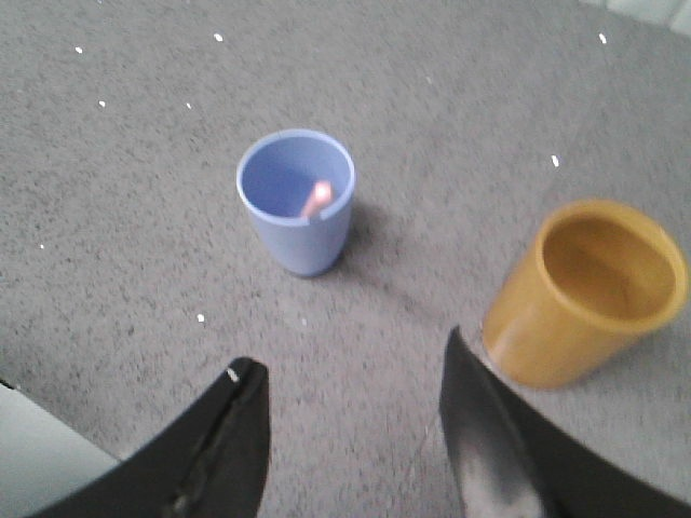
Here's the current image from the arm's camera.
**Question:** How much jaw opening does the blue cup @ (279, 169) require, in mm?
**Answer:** About 75 millimeters

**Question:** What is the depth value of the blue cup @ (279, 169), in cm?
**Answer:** About 38.5 centimeters

